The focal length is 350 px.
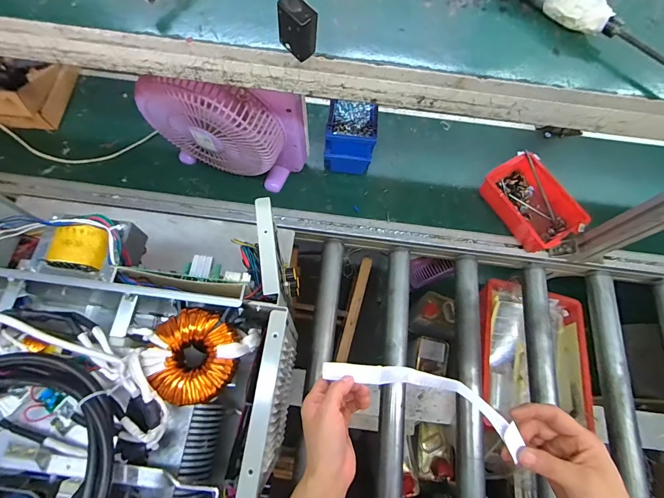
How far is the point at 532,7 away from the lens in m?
0.441

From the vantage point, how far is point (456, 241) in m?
0.772

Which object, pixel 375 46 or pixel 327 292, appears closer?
pixel 375 46

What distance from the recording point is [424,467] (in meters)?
1.033

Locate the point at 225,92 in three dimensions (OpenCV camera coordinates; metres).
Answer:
(-0.169, -0.248, 0.555)

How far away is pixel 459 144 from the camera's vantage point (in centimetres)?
88.4

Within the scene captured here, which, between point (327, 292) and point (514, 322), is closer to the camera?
point (327, 292)

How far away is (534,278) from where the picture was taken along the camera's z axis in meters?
0.755

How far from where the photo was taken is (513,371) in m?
0.829

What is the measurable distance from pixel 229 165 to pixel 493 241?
58.5 centimetres

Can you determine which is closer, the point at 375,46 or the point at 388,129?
the point at 375,46

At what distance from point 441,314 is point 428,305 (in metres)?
0.052

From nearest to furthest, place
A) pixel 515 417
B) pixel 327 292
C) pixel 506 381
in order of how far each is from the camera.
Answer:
pixel 515 417 → pixel 327 292 → pixel 506 381

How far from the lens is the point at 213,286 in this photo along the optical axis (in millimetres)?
443

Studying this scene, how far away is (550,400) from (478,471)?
0.628 feet

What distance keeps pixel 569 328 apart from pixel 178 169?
3.383 ft

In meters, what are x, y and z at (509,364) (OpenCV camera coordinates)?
(0.418, 0.273, 0.829)

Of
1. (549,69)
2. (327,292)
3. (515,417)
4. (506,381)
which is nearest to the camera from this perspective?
(515,417)

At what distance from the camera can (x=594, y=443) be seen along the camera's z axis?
35.0 centimetres

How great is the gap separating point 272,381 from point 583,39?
549 mm

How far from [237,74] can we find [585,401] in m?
0.962

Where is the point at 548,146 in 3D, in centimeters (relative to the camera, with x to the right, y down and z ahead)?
(55.5, -26.3, 90.1)

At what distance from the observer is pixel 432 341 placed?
115.4 centimetres
